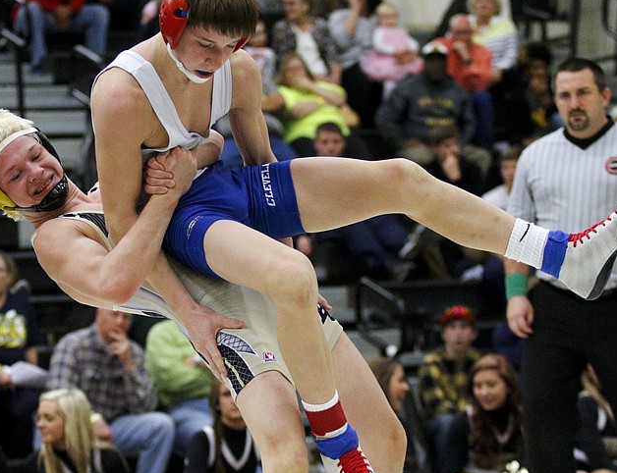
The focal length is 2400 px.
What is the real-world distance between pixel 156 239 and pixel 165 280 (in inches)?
8.7

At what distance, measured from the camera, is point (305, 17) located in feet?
53.6

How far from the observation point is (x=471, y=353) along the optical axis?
40.9ft

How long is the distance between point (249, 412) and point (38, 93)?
10.4 meters

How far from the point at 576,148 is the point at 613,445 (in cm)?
366

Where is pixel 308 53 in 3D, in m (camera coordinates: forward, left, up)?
(16.28, 0.00, 1.24)

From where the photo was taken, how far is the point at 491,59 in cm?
1751

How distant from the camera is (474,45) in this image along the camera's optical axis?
1723 centimetres

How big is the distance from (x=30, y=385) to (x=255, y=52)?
394cm

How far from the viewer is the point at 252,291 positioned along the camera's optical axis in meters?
6.44

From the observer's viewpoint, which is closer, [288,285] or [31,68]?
[288,285]

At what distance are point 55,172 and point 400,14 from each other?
15067mm

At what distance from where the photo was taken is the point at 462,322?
12.5 meters

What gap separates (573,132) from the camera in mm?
9107

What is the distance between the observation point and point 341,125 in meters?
15.1

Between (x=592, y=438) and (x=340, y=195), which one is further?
(x=592, y=438)

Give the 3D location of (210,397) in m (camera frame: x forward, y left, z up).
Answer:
(11.29, 0.46, -0.76)

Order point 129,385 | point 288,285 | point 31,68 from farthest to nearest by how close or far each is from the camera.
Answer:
1. point 31,68
2. point 129,385
3. point 288,285

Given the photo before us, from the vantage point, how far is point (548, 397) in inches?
350

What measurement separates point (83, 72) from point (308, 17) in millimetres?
1864

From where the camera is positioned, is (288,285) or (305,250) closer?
(288,285)

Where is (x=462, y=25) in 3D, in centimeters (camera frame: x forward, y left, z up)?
(1683, -108, 148)

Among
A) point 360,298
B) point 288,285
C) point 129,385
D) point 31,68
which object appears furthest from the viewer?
point 31,68
